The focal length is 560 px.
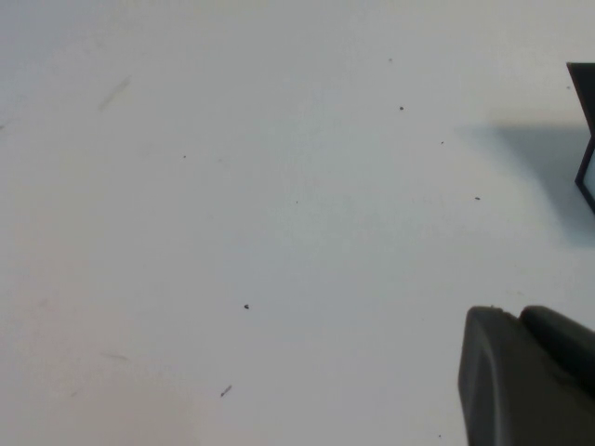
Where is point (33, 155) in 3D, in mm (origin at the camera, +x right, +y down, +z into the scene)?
(-189, -54, 411)

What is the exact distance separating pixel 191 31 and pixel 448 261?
391 mm

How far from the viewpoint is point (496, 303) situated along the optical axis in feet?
0.949

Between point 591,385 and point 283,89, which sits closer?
point 591,385

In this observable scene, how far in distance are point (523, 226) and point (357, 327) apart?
4.99 inches

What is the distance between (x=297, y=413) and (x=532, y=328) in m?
0.166

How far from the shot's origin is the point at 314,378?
260mm

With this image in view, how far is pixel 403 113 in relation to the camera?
437 mm

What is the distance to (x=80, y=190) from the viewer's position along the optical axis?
0.377 m

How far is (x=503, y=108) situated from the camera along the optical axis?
17.23 inches

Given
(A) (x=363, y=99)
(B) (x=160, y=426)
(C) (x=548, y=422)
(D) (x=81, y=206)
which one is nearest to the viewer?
(C) (x=548, y=422)

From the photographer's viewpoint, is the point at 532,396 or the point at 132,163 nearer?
the point at 532,396

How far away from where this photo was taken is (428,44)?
20.92 inches

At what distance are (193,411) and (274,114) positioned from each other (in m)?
0.261

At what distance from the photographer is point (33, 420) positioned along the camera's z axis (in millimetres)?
250

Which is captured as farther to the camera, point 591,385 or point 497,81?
point 497,81

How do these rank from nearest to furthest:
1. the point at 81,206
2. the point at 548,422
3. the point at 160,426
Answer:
the point at 548,422, the point at 160,426, the point at 81,206

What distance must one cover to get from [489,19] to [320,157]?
297 mm

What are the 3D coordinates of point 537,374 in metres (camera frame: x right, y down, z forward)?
(0.035, 0.021, 0.081)

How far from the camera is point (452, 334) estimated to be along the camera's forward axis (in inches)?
10.85

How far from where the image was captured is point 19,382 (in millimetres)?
266

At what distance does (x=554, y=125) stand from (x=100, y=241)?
32.7cm

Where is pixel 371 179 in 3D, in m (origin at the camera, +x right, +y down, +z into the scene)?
(0.052, -0.034, 0.373)
